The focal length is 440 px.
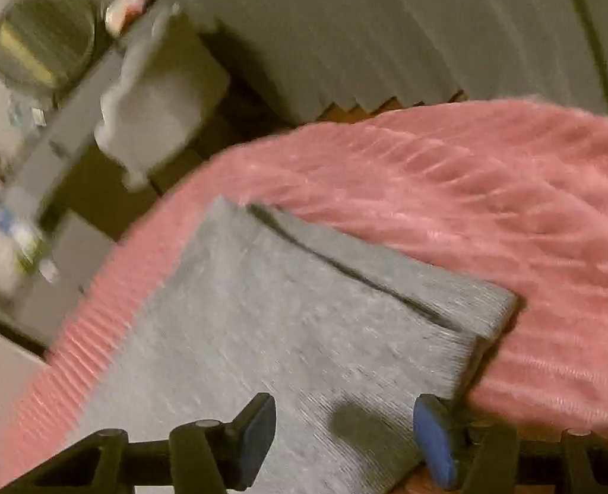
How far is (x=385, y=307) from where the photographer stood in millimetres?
230

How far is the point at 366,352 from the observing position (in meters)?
0.223

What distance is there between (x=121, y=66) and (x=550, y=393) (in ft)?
5.259

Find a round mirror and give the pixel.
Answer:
[39, 47]

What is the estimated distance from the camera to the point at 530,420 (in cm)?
15.0

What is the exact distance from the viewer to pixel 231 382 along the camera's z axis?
0.916 ft

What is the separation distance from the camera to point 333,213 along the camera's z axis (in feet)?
1.054

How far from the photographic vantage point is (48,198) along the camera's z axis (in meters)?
1.315

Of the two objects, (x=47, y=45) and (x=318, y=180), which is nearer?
(x=318, y=180)

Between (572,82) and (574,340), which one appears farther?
(572,82)

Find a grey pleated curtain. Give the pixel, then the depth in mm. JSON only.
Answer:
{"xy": [397, 16], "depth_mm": 963}

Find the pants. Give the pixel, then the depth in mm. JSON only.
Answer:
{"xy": [278, 325], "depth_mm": 282}

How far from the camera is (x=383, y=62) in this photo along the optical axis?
45.35 inches

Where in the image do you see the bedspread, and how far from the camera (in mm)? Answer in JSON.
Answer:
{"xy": [603, 256], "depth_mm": 164}

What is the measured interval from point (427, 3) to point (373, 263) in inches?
33.98

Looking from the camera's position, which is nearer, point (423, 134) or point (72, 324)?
point (423, 134)

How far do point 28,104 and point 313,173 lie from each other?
1.619m

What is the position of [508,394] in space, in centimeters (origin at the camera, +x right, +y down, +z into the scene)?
(8.5, 6.0, 16.3)

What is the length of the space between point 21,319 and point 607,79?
5.734 feet

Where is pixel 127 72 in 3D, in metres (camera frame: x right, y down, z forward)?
(-0.504, -0.504, 1.127)

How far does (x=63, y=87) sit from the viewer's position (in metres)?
1.551
